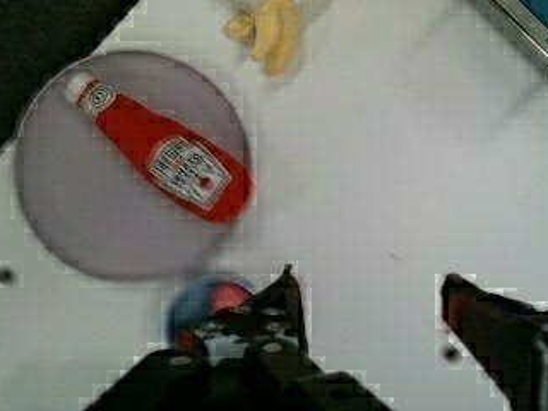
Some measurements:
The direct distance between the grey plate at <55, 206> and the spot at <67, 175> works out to four centimetres.
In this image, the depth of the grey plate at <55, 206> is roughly fifty-six centimetres.
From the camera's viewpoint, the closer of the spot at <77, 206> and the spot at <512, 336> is the spot at <512, 336>.
